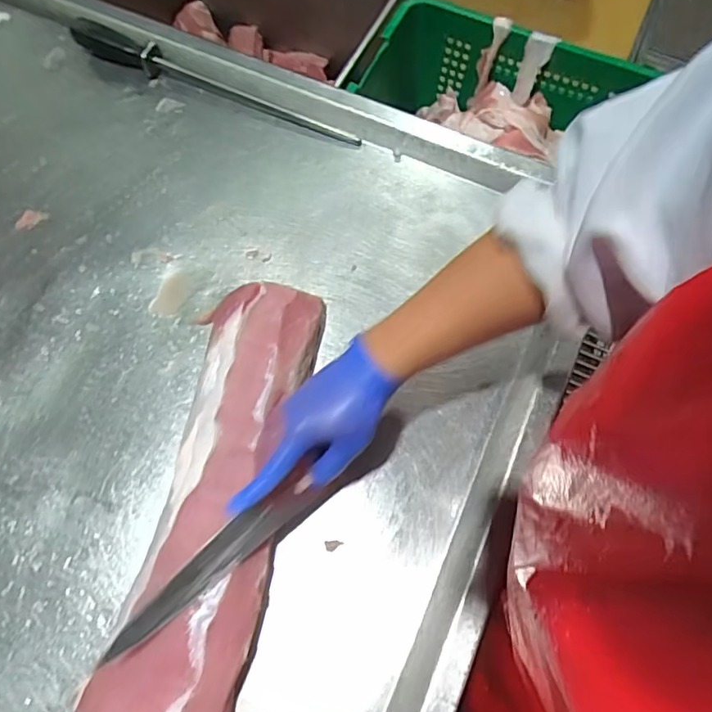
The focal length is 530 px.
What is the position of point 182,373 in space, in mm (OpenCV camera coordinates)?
(-188, 19, 570)

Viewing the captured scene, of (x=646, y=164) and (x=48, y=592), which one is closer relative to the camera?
(x=646, y=164)

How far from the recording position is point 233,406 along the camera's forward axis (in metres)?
0.503

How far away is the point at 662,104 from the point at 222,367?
406mm

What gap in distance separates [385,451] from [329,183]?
338 mm

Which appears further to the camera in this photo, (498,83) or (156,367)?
(498,83)

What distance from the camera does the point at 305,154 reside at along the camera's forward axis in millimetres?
666

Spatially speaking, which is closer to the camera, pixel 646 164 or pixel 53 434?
pixel 646 164

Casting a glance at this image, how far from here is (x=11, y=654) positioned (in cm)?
47.8

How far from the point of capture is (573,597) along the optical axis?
0.932 feet

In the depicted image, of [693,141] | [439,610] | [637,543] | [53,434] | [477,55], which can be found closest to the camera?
[637,543]

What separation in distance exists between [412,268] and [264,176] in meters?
0.220

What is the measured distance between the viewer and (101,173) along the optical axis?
65.0cm

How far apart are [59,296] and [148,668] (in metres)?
0.398

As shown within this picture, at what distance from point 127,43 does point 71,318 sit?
1.257ft

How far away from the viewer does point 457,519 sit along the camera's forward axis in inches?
20.30

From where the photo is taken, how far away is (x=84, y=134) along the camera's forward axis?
2.197 feet

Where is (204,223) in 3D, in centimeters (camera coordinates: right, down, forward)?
(-18.4, -16.1, 63.9)

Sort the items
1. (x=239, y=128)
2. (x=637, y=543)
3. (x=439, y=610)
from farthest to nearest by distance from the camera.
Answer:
1. (x=239, y=128)
2. (x=439, y=610)
3. (x=637, y=543)

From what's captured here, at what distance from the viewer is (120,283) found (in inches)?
23.94

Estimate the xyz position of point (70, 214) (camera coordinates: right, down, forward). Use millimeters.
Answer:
(-342, -170, 633)

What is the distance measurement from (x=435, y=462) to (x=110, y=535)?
32.5 centimetres

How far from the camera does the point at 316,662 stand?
1.582 feet
